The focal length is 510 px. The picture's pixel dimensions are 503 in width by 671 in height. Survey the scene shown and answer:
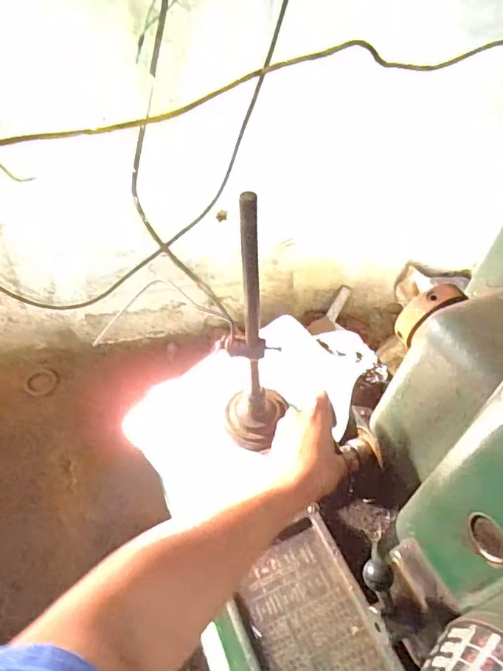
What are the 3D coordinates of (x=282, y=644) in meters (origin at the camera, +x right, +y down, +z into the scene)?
(0.030, 0.305, 0.501)

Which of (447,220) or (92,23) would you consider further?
(447,220)

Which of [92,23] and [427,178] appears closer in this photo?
[92,23]

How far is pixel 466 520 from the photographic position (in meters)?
0.393

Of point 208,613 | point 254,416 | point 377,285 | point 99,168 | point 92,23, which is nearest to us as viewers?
point 208,613

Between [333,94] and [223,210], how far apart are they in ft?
1.600

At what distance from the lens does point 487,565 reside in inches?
15.19

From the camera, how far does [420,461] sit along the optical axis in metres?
0.531

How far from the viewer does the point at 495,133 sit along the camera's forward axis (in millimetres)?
1540

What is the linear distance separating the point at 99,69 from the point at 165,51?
0.156m

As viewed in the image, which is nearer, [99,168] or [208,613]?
[208,613]

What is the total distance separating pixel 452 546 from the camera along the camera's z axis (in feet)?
1.367

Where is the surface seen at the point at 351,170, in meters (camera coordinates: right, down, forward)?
(0.340, -0.560, 1.720)

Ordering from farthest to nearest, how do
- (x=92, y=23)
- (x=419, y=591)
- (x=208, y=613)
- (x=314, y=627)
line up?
1. (x=92, y=23)
2. (x=314, y=627)
3. (x=419, y=591)
4. (x=208, y=613)

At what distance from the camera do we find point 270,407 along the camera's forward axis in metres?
0.638

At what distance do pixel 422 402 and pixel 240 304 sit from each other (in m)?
1.382

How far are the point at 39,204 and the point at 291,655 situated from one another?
49.61 inches

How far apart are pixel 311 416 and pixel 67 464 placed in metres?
1.244

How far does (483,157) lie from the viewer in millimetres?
1621

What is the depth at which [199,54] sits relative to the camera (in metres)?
1.189

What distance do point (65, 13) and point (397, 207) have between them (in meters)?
1.191

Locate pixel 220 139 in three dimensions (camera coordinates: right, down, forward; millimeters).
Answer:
(-83, -529, 1368)

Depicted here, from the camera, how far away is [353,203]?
179.2 centimetres
